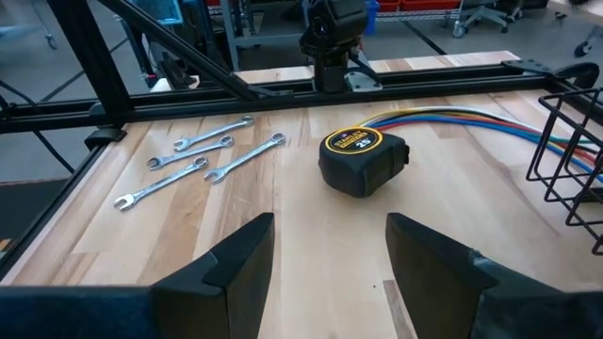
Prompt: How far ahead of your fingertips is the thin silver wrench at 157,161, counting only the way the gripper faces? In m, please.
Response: 0.302 meters

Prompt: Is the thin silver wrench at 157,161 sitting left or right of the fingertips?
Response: left

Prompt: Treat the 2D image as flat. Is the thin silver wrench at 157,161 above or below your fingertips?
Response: above

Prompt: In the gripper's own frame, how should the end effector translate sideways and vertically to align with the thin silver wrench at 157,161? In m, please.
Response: left: 0.212 meters and down: 0.080 meters

